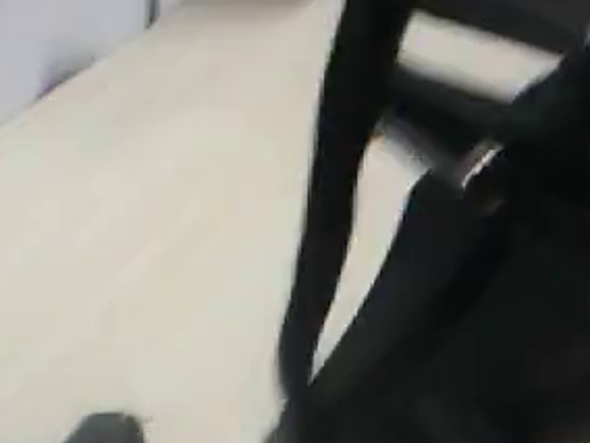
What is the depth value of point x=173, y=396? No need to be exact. approximately 52 centimetres
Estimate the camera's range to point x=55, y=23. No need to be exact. approximately 74 centimetres
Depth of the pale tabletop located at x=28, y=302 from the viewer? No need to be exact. approximately 56 centimetres
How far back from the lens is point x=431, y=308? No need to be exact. approximately 18 centimetres
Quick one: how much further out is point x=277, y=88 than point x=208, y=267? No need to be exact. approximately 20 centimetres
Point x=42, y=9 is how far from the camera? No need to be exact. approximately 72 centimetres
